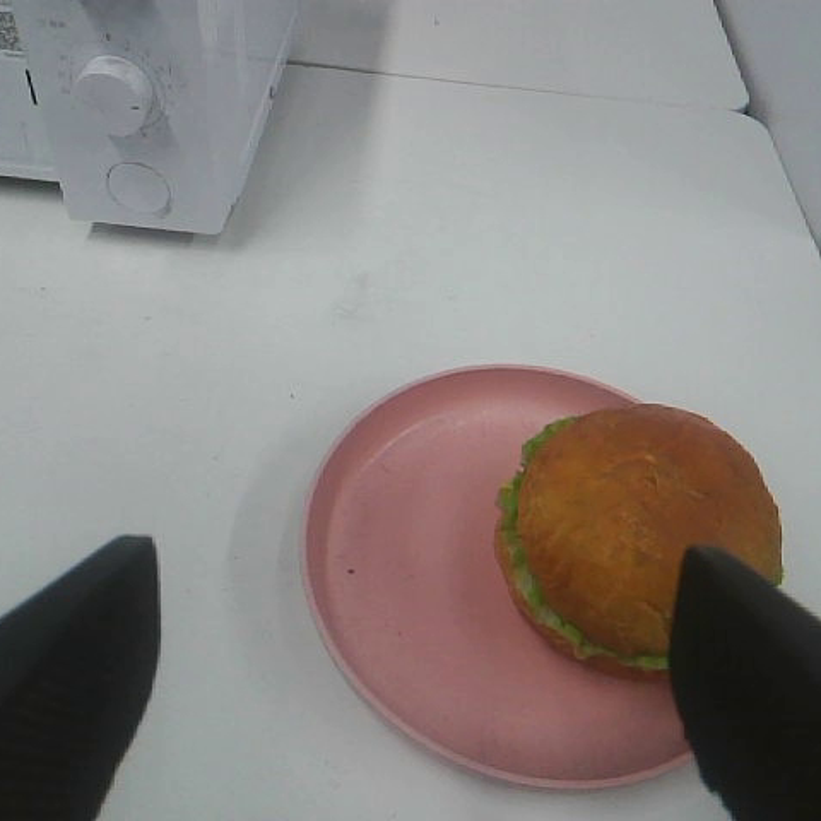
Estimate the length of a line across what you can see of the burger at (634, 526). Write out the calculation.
True span ≈ 10.7 cm
Edges: (523, 611), (741, 445)
Span in pixels = √((741 - 523)² + (611 - 445)²) = 274 px
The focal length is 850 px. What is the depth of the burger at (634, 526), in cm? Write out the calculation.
Depth = focal length × true span / span in pixels = 850 × 10.7 / 274 = 33.2 cm
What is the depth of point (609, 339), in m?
0.501
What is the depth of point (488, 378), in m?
0.446
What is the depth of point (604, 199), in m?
0.593
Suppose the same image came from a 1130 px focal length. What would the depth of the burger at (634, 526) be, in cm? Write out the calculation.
Depth = focal length × true span / span in pixels = 1130 × 10.7 / 274 = 44.1 cm
